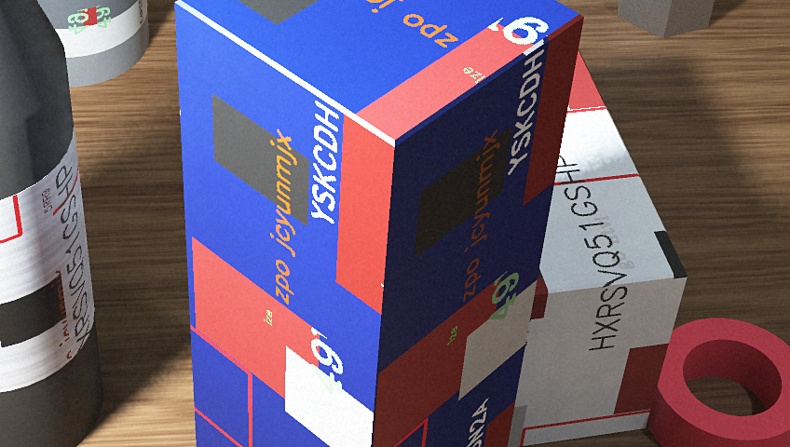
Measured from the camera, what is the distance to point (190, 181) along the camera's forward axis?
1.226 ft

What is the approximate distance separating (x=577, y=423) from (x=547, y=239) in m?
0.069

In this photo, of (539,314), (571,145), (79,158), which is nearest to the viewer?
(539,314)

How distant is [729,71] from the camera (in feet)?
2.134

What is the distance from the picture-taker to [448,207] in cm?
34.2

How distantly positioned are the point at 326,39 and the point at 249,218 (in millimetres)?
53

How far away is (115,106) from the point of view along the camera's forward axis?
61.2 cm

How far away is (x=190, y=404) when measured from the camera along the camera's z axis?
20.09 inches

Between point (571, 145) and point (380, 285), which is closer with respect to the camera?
point (380, 285)

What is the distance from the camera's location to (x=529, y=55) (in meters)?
0.334

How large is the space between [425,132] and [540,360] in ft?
0.571

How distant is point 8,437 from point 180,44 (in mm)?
179

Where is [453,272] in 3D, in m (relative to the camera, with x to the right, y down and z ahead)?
(0.013, 0.011, 0.362)

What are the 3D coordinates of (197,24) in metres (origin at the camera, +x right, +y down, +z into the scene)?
(-0.042, -0.043, 0.337)

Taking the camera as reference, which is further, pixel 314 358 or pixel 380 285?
pixel 314 358

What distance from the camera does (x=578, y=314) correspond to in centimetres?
46.4

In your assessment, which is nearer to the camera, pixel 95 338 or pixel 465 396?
pixel 465 396

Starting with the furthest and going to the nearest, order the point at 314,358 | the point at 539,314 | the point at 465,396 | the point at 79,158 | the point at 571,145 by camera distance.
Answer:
the point at 79,158 → the point at 571,145 → the point at 539,314 → the point at 465,396 → the point at 314,358

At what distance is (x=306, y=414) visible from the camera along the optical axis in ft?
1.289

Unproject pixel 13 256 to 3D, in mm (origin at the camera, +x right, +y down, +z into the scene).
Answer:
(-103, 9, 424)

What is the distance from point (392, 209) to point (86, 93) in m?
0.321

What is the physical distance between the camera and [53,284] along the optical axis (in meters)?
0.443

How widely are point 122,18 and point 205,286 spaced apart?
24.1 centimetres
